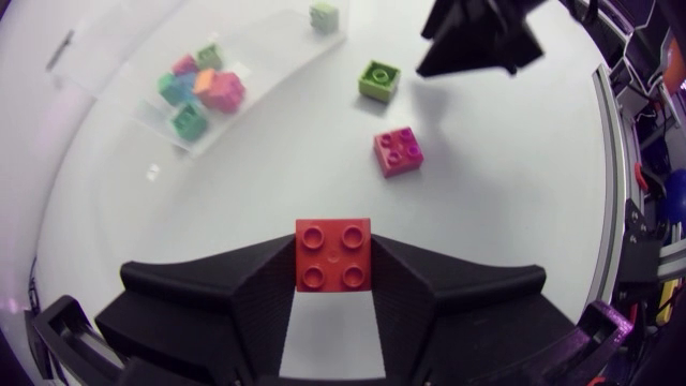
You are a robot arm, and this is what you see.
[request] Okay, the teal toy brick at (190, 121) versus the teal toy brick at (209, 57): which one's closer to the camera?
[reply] The teal toy brick at (209, 57).
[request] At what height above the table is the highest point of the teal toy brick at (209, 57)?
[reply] 0.088 metres.
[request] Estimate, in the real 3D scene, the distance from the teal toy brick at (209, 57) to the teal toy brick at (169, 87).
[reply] 0.040 metres.
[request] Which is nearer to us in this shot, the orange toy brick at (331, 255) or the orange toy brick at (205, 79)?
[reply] The orange toy brick at (331, 255).
